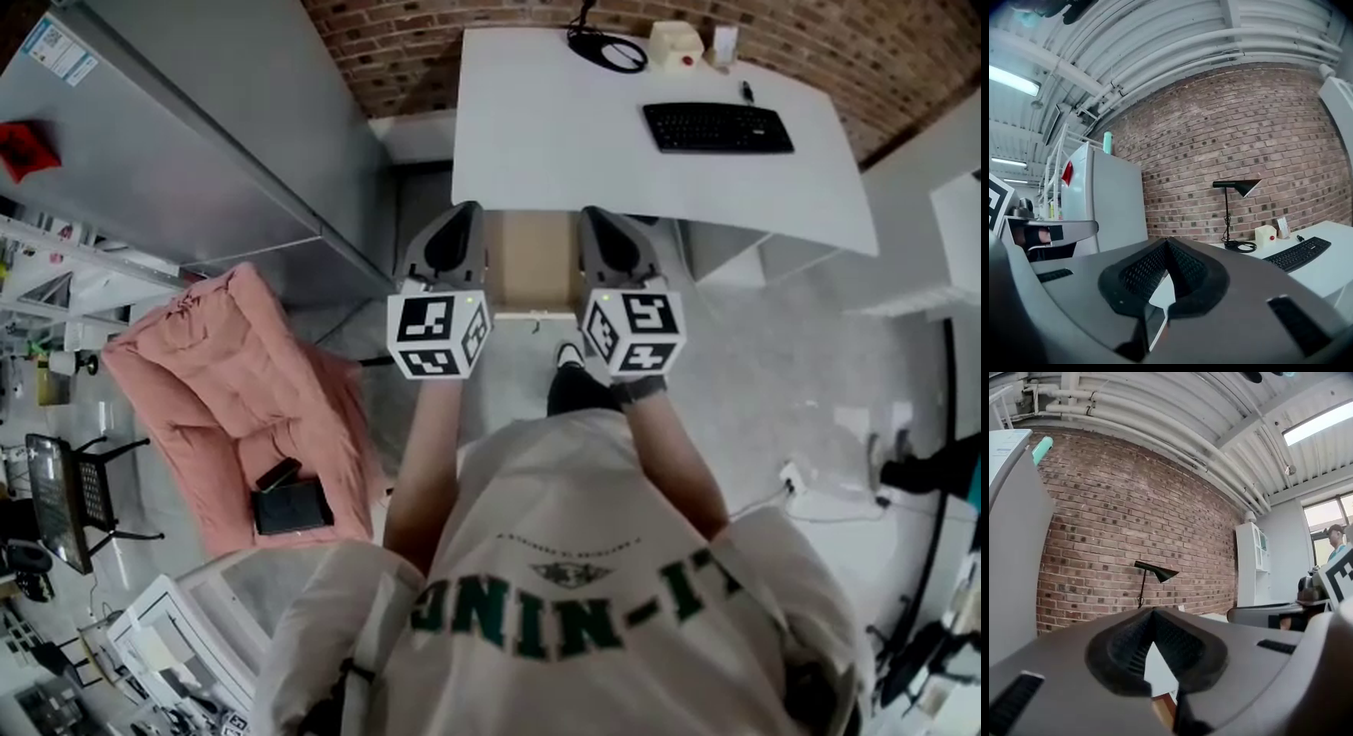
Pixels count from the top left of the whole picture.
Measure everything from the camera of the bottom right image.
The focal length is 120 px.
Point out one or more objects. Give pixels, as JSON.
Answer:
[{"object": "strip light", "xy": [1322, 423]}]

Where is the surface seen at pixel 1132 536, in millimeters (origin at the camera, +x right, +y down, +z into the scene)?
(-287, -131, 848)

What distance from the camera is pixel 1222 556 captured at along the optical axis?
4.883 feet

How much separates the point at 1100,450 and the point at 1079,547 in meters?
0.930

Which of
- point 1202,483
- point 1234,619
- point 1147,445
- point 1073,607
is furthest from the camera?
point 1202,483

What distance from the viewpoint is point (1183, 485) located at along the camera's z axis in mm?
1259

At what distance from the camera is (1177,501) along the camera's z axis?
3.818ft

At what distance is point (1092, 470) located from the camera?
0.695 m

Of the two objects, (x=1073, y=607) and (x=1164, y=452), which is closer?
(x=1073, y=607)

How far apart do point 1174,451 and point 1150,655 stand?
1.712 metres

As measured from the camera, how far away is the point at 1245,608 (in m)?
0.141

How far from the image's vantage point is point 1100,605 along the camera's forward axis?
659 millimetres

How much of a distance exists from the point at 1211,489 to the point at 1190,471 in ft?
1.376

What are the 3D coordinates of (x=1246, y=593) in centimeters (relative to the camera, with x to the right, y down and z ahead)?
(100.6, 51.7, 142.3)

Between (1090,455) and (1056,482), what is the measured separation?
1.326 ft

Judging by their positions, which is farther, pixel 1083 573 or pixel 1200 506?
pixel 1200 506

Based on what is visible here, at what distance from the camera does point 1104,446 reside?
29.99 inches

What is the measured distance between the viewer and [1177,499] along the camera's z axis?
45.84 inches
